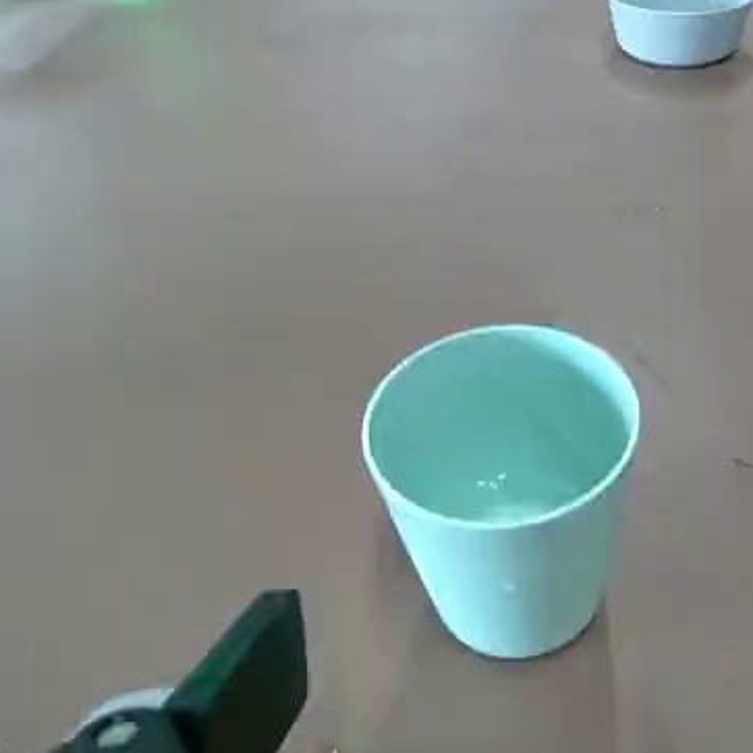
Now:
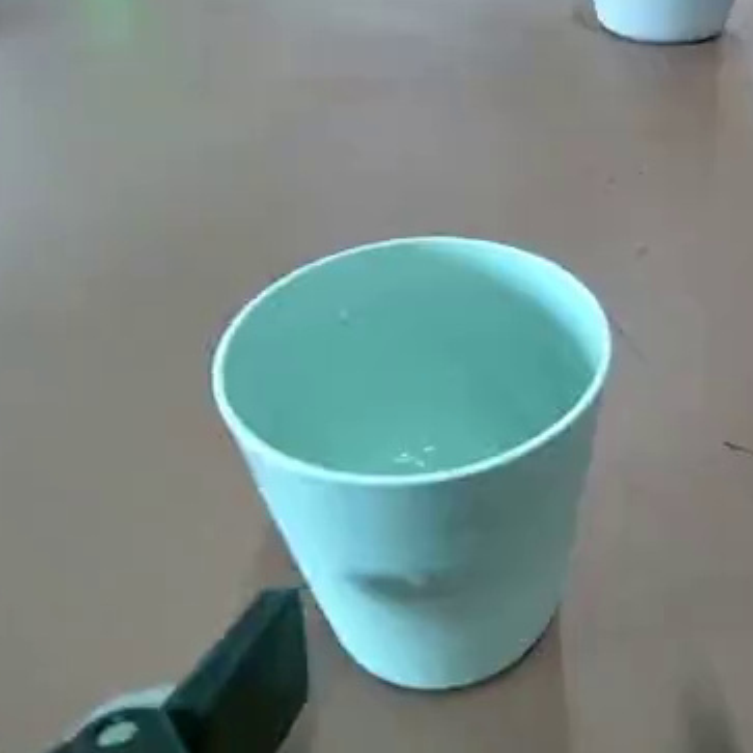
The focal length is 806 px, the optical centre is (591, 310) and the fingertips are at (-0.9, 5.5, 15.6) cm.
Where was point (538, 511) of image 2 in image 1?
[590, 540]
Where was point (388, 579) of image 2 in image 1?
[485, 586]
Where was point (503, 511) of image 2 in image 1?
[566, 544]
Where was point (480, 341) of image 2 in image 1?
[539, 399]
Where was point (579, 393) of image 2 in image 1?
[617, 456]
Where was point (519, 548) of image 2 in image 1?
[576, 564]
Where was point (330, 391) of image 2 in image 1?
[430, 440]
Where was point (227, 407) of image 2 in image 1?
[374, 468]
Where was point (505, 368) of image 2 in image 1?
[558, 419]
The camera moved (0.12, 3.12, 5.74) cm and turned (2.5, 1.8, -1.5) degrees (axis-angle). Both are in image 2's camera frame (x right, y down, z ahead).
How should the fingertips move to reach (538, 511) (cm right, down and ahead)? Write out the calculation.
Same point in image 1: (590, 540)
Lens distortion: small
With the camera's turn undone = (590, 540) rotated by (-2.5, -1.8, 1.5) degrees = (558, 578)
Parallax in y = 578 - 511 = 67 px
Pixels from centre = 578 - 310 = 268 px
Depth = (focal length × move down - pixels from centre × move ahead) / parallax = (806 × 3.12 - 268 × 5.74) / 67 = (2514.72 - 1538.32) / 67 = 976.4 / 67 = 14.6 cm
Right of the camera = (x - centre x) × depth / focal length = (538 - 591) × 14.6 / 806 = -1.0 cm
Down from the camera = (y - centre y) × depth / focal length = (511 - 310) × 14.6 / 806 = 3.6 cm
Offset = (right, down, depth) - fingertips = (-1.0, 3.6, 14.6) - (-0.9, 5.5, 15.6) = (-0.1, -1.9, -1.0) cm
Between the fingers? no
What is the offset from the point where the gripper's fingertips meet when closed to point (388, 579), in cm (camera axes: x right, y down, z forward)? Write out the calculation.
Same point in image 1: (485, 586)
Lens distortion: small
With the camera's turn undone = (485, 586) rotated by (-2.5, -1.8, 1.5) degrees = (449, 624)
Parallax in x = 449 - 388 = 61 px
Pixels from centre = 449 - 591 = -142 px
Depth = (focal length × move right - pixels from centre × move ahead) / parallax = (806 × 0.12 - (-142) × 5.74) / 61 = (96.72 - (-815.08)) / 61 = 911.8 / 61 = 14.9 cm
Right of the camera = (x - centre x) × depth / focal length = (388 - 591) × 14.9 / 806 = -3.8 cm
Down from the camera = (y - centre y) × depth / focal length = (579 - 310) × 14.9 / 806 = 5.0 cm
Offset = (right, down, depth) - fingertips = (-3.8, 5.0, 14.9) - (-0.9, 5.5, 15.6) = (-2.9, -0.5, -0.7) cm
Between the fingers? maybe
